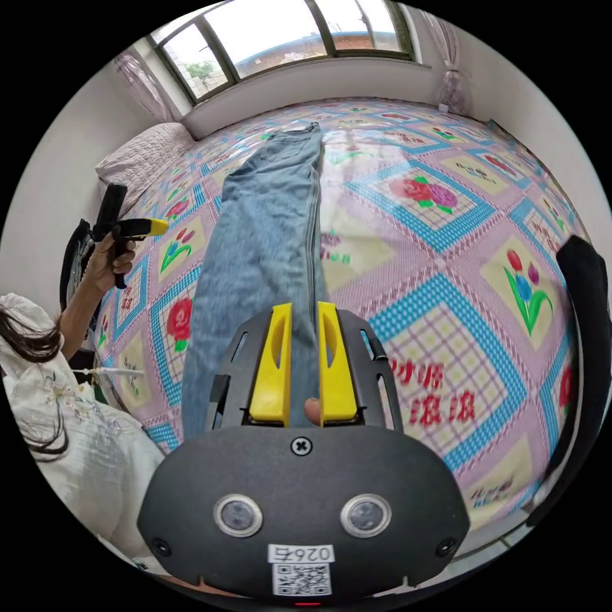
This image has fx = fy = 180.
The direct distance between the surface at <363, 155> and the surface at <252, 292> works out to 16.7 inches.
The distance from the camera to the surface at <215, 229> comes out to 12.4 inches.
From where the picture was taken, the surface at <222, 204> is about 13.6 inches away.
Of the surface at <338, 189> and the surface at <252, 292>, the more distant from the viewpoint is the surface at <338, 189>.
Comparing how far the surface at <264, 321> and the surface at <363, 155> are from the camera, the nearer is the surface at <264, 321>.
